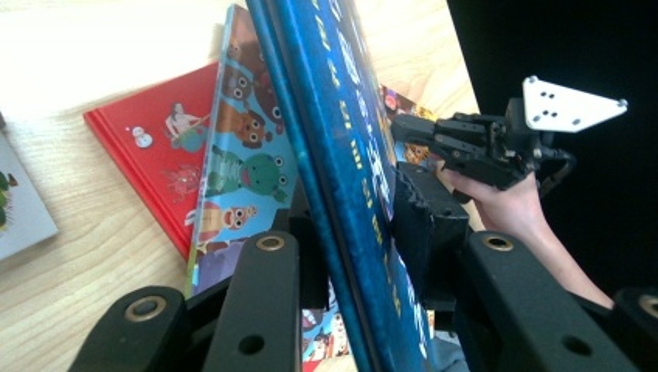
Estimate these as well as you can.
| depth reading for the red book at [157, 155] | 21.3 cm |
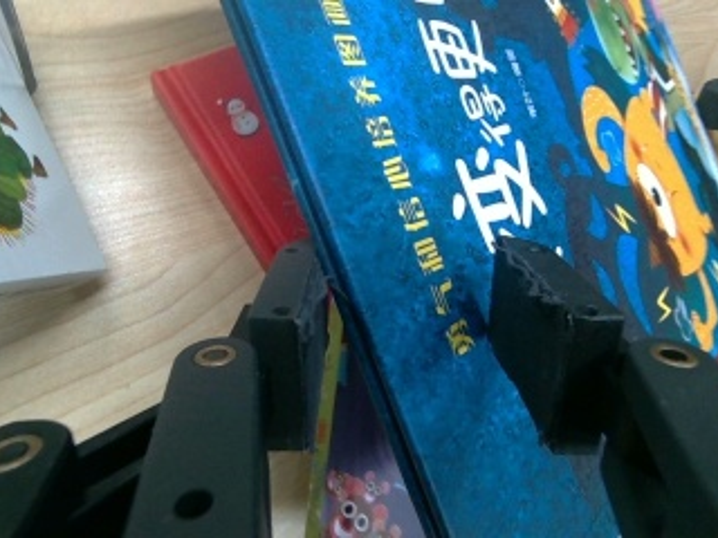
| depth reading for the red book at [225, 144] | 16.9 cm |
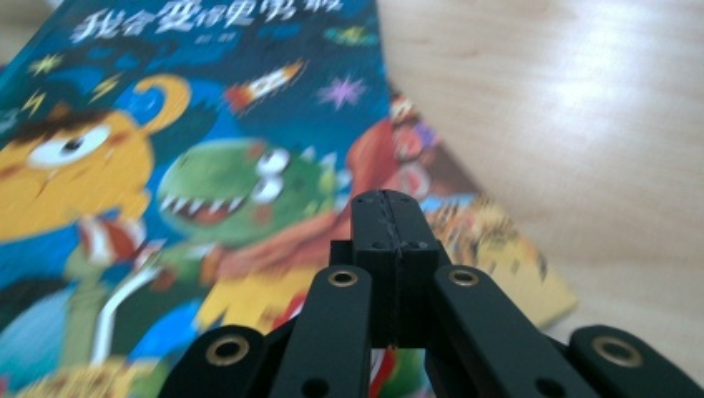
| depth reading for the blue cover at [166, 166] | 15.1 cm |
